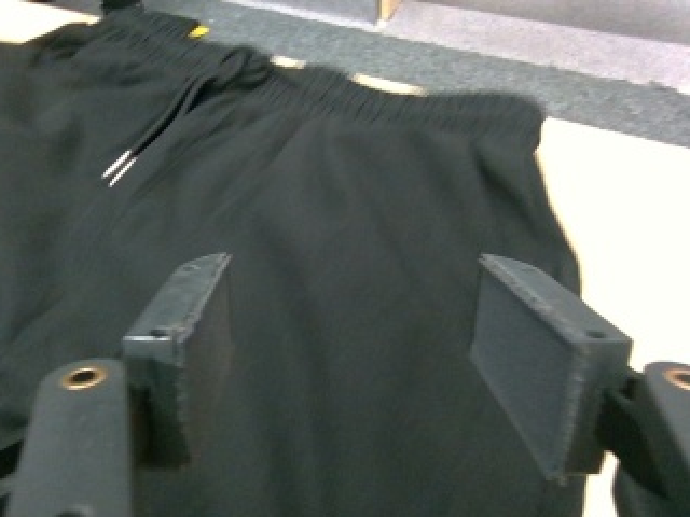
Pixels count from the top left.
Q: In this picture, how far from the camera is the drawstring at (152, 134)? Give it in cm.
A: 30.0 cm
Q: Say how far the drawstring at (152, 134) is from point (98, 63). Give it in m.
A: 0.094 m
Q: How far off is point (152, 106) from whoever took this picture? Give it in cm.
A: 31.5 cm
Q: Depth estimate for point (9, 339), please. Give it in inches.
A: 8.9 in
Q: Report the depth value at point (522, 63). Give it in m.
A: 1.226 m
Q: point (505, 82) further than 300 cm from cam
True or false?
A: false
